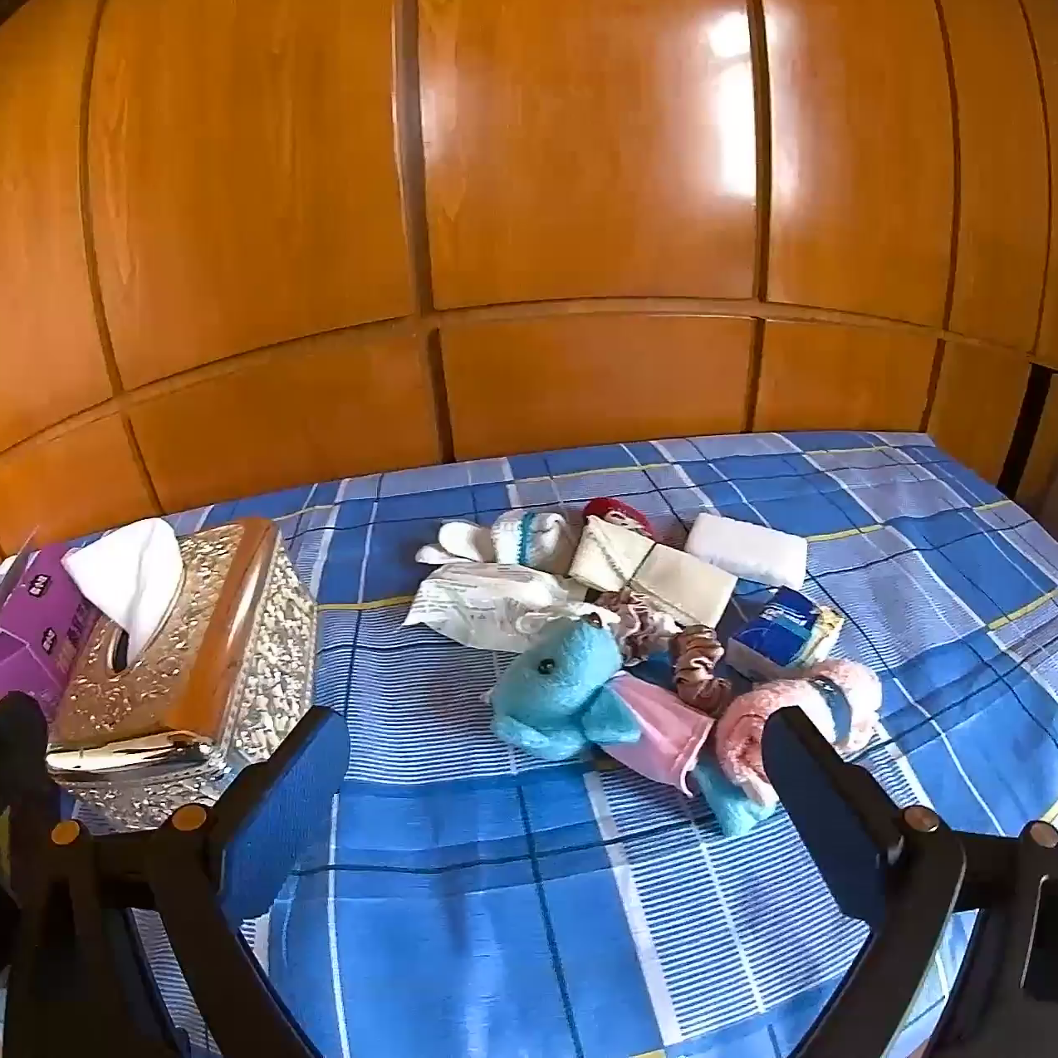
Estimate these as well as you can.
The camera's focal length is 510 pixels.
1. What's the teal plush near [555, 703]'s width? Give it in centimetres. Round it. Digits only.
6
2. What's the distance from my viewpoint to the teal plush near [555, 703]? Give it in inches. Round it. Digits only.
9
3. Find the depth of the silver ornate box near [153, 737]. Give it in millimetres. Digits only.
142
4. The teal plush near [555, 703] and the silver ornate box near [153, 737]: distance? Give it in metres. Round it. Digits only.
0.17
